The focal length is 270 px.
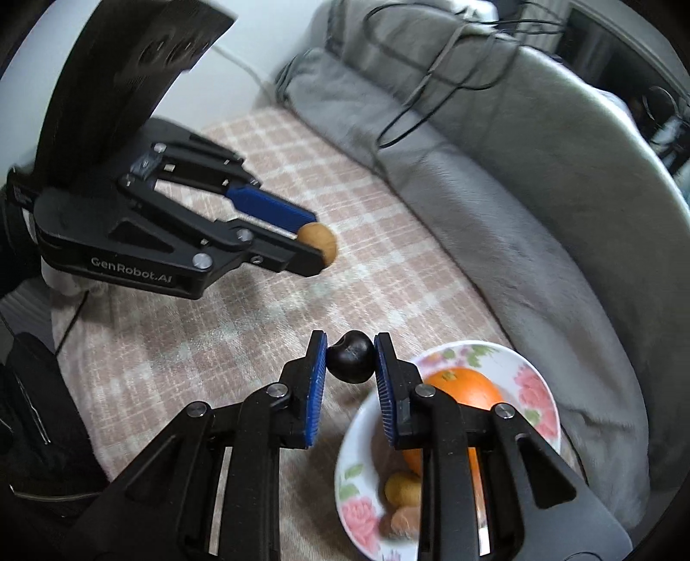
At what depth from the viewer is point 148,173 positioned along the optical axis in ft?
0.307

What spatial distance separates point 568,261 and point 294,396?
0.757 ft

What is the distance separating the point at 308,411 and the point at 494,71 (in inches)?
10.72

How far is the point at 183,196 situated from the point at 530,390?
1.218ft

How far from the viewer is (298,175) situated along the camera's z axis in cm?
27.0

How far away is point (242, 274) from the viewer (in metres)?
0.208

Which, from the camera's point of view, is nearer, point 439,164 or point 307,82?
point 439,164

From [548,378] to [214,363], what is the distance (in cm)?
27.8

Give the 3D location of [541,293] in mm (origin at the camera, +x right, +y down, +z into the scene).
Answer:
(162, 17, 177)

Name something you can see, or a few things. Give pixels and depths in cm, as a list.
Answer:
- dark purple-black fruit (349, 355): 10.8 cm
- floral plate (539, 389): 15.4 cm

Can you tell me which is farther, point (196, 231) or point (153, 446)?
point (196, 231)

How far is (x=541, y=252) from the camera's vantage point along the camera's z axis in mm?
178

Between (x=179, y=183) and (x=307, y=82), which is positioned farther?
(x=307, y=82)

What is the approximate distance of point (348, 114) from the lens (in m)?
0.285

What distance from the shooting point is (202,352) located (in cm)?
17.0

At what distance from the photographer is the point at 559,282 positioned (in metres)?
0.169

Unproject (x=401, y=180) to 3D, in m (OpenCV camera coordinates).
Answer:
(0.056, -0.094, 0.256)

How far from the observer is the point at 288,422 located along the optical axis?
68mm
